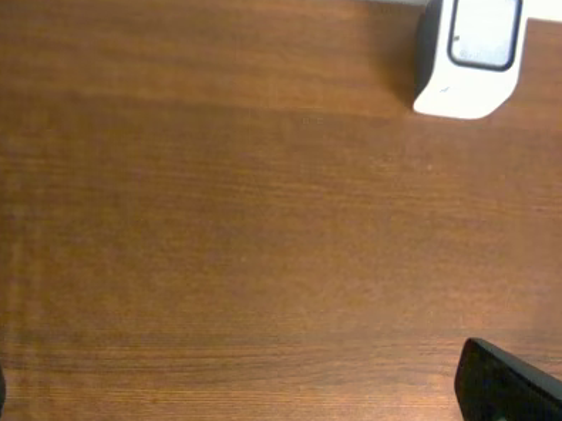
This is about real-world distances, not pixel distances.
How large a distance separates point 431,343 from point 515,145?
24.8 cm

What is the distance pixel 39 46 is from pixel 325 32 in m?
0.313

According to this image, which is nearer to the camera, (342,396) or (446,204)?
(342,396)

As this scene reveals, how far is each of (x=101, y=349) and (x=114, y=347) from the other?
1.1 cm

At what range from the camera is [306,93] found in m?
0.509

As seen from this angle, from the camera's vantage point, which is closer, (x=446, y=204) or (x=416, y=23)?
(x=446, y=204)

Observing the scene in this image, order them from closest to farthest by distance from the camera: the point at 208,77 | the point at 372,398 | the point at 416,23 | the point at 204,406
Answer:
the point at 204,406
the point at 372,398
the point at 208,77
the point at 416,23

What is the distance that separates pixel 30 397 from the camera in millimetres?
382

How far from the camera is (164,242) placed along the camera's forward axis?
0.439 meters

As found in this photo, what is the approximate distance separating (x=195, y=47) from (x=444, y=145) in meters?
0.294

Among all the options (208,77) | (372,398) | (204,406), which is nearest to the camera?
(204,406)

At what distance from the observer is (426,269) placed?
1.611ft

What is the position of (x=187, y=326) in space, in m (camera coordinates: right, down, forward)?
(-0.088, 0.108, 0.426)

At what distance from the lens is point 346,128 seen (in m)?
0.509

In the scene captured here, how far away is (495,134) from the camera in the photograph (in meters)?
0.547

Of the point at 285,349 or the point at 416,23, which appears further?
the point at 416,23

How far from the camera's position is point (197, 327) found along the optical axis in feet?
1.403

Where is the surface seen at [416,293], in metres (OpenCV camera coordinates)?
(0.135, 0.084, 0.482)

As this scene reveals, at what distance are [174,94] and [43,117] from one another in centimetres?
13.4

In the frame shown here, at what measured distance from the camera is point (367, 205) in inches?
19.43

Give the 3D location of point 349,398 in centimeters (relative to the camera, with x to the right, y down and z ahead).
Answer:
(6.3, 17.7, 44.3)

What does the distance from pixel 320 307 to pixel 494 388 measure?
376 mm

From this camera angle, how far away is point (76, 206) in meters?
0.428
